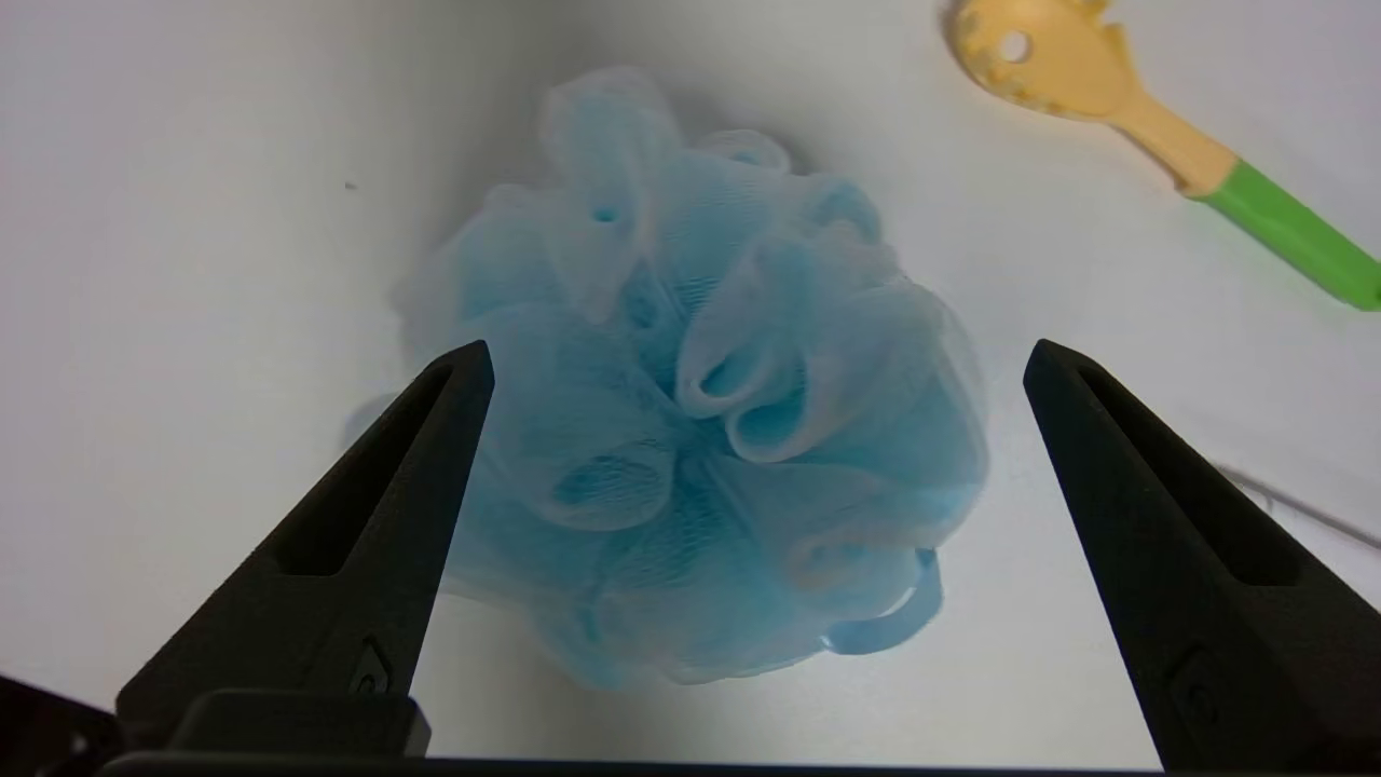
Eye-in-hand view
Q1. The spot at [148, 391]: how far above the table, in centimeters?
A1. It's 0.0 cm up.

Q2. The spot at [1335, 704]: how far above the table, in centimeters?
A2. Its height is 17.6 cm.

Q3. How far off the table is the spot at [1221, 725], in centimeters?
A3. It's 16.7 cm up.

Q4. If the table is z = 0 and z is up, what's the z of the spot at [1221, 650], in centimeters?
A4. Its height is 16.6 cm.

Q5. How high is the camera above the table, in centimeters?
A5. The camera is at 22.7 cm.

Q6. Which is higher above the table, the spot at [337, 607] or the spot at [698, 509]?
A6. The spot at [337, 607] is higher.

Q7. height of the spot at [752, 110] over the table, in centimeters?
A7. Its height is 0.0 cm.

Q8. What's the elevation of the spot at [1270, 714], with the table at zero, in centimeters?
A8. It's 17.3 cm up.

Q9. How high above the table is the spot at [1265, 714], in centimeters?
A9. It's 17.2 cm up.

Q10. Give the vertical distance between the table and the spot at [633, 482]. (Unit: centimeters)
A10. Its height is 11.1 cm.

